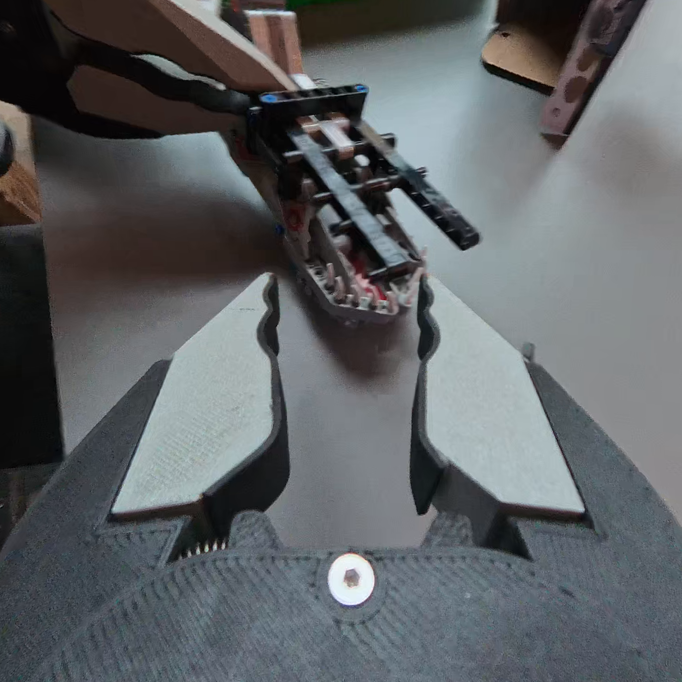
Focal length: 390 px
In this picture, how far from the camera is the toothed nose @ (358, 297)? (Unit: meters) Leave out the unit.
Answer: 0.164
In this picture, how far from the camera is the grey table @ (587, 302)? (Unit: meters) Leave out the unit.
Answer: 0.213
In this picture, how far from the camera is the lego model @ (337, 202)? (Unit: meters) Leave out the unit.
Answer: 0.150
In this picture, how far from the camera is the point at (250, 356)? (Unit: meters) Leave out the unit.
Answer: 0.095
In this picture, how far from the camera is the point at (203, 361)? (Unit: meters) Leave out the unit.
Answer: 0.093
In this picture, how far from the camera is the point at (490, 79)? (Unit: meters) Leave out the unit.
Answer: 0.283
